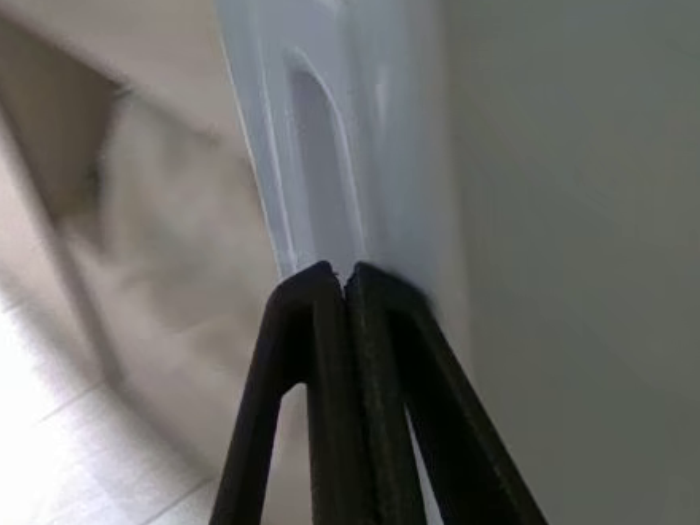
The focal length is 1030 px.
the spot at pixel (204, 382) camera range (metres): 1.19
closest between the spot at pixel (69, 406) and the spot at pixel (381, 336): spot at pixel (381, 336)
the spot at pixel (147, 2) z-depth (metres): 0.84
